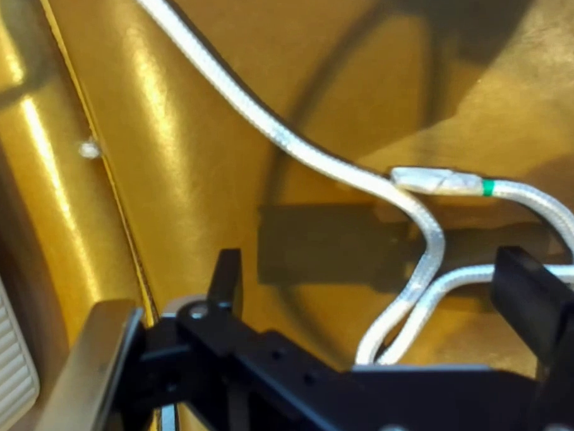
Taking depth into account, the spot at (249, 261) and the spot at (463, 302) are 0.084 meters apart.
The actual distance between the spot at (232, 111) and the spot at (76, 109) is close to 0.069 meters.
By my estimate, the spot at (76, 109) is 0.192 meters from the camera.
The camera is separated from the spot at (280, 244) by 0.184 meters.
From where the picture was taken, the spot at (255, 179) is about 0.179 meters away.
From the viewpoint of this photo, the spot at (249, 261) is 0.190 meters away.
The photo places the spot at (232, 111) at a depth of 0.174 meters.
The spot at (146, 93) sits 0.181 meters from the camera.
